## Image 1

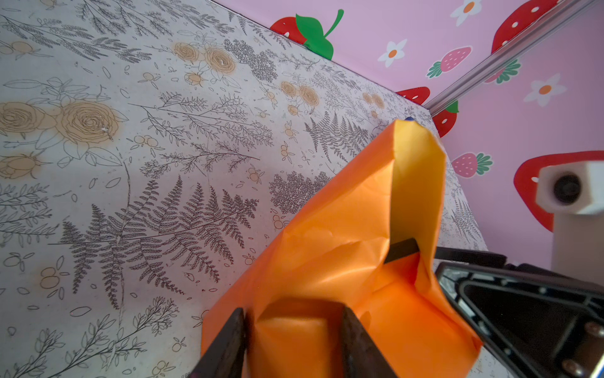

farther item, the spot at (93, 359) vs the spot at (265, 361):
spot at (93, 359)
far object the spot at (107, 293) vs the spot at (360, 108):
spot at (360, 108)
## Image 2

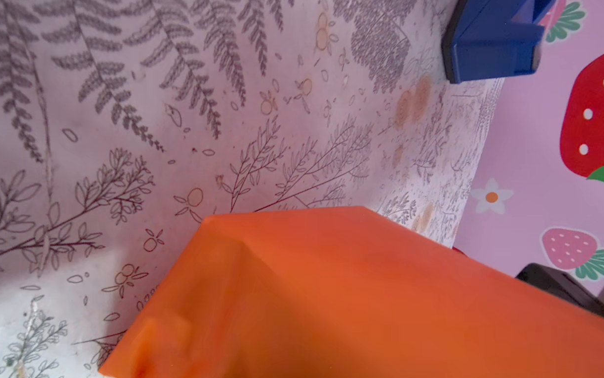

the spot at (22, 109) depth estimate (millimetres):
77
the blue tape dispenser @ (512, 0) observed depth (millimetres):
327
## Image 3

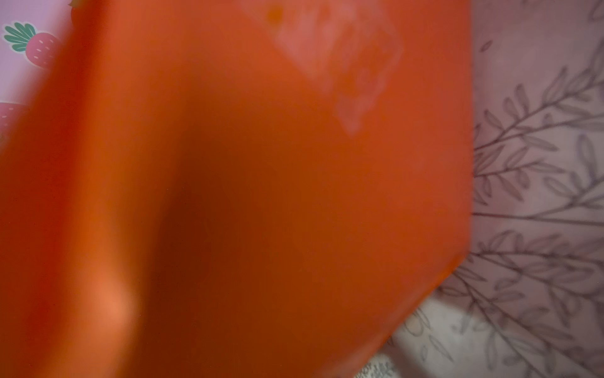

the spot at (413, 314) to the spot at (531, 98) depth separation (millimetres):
22
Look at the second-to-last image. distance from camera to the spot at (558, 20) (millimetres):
640
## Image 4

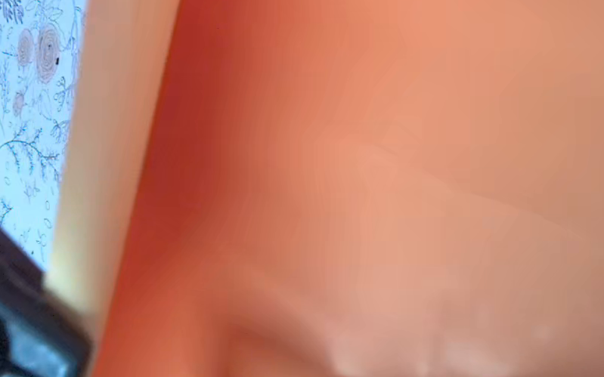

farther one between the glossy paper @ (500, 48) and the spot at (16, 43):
spot at (16, 43)
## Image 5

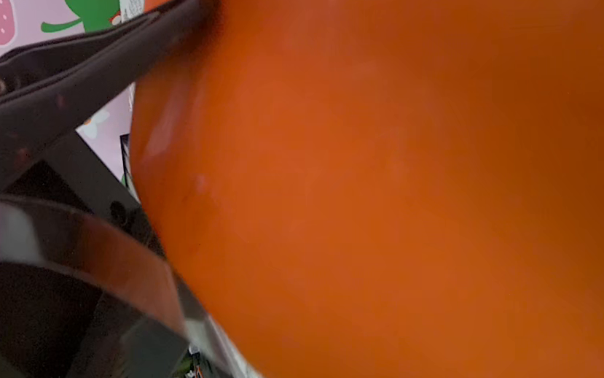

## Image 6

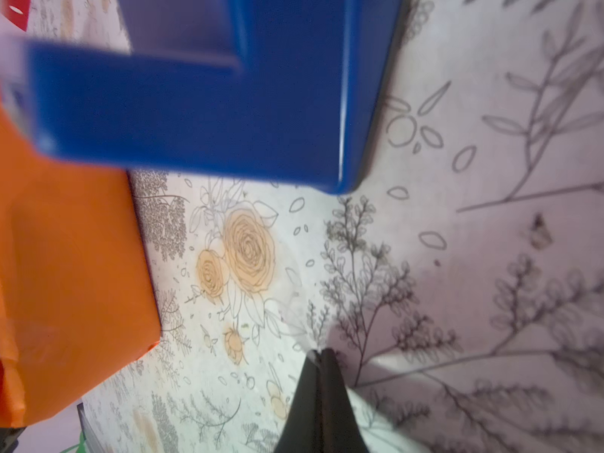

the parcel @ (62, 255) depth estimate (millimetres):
174
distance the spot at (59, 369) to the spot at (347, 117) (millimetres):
218
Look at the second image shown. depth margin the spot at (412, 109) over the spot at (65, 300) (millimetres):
225
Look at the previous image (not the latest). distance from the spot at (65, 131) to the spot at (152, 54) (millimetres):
25
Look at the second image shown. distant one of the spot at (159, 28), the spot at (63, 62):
spot at (159, 28)
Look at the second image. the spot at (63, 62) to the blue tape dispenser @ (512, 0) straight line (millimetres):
349
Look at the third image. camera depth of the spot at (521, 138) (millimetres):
58
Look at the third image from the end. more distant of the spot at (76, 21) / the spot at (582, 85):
spot at (76, 21)
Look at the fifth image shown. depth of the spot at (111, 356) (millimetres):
93
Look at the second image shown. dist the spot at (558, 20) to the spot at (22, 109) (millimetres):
754
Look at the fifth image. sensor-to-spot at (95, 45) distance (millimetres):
109
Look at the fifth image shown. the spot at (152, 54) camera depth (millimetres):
103
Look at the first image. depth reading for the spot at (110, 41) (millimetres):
211
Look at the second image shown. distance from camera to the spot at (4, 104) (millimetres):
74
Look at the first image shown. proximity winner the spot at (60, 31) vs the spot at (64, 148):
spot at (64, 148)
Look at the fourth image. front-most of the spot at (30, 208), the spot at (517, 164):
spot at (517, 164)
